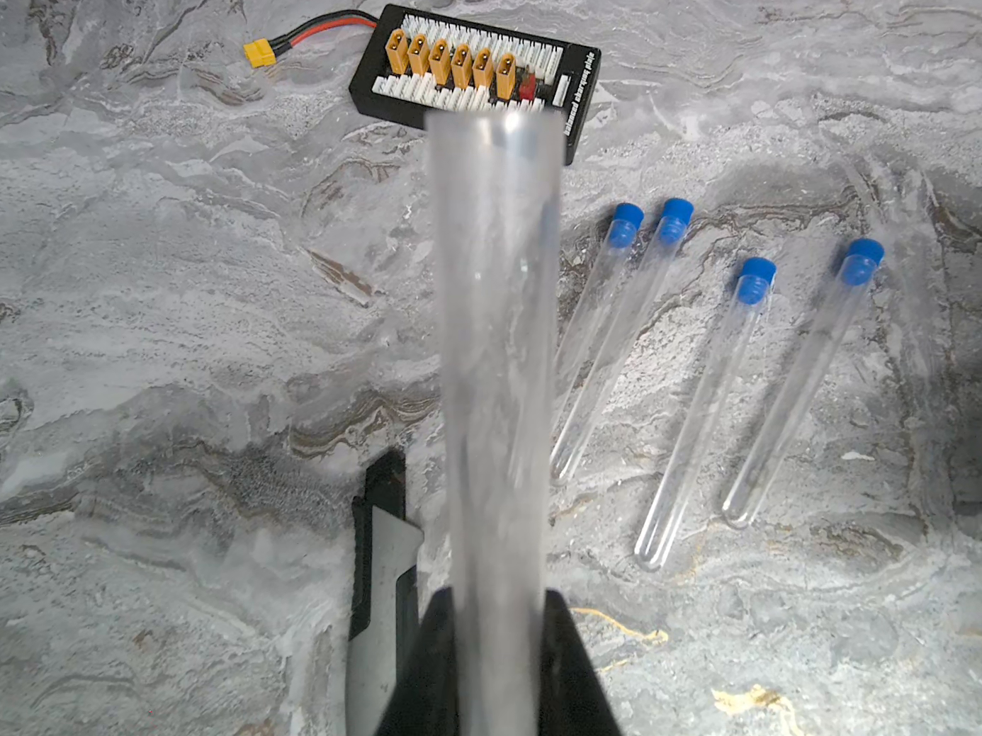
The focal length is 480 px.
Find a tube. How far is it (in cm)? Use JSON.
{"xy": [843, 301], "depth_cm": 25.6}
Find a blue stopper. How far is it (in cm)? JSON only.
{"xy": [758, 268], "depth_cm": 24.8}
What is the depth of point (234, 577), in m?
0.234
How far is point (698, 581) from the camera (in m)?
0.222
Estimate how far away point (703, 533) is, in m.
0.228
